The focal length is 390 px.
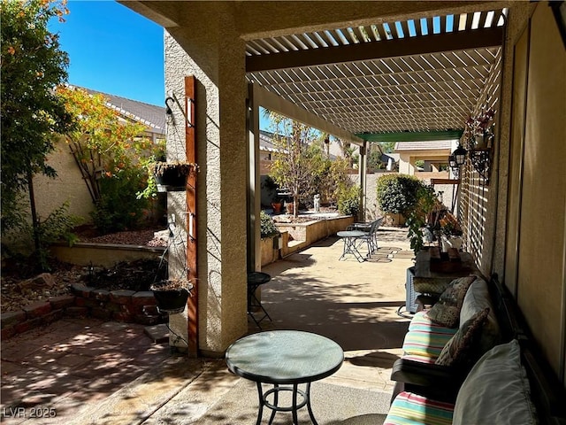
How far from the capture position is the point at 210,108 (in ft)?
11.8

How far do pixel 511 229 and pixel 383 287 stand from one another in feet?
11.1

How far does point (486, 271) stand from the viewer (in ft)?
13.4

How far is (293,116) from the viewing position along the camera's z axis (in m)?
6.61

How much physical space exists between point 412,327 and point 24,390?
3.13 m

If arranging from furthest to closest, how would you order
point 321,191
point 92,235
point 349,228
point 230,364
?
point 321,191 > point 349,228 > point 92,235 > point 230,364

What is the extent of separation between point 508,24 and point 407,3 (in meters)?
1.08

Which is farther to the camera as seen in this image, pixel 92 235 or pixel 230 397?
pixel 92 235

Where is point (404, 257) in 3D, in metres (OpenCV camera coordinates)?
(2.68, 0.99, 8.63)

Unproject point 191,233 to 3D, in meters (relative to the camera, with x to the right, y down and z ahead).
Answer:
(-0.85, 0.19, 3.65)

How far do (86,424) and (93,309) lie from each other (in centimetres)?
241

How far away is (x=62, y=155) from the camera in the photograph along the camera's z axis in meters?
6.78

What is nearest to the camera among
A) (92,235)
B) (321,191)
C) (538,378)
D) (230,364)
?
(538,378)

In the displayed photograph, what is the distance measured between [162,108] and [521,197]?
18.0 m

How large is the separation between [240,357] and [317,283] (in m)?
4.19

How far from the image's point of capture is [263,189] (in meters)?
18.5

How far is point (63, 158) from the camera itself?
680 centimetres

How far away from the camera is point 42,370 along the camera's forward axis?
3.41m

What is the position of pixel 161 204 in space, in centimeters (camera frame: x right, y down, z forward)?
(-252, -17, 810)

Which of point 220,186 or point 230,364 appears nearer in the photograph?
point 230,364

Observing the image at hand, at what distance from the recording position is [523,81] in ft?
8.81

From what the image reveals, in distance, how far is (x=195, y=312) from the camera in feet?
12.1

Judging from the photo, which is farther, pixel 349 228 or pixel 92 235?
pixel 349 228
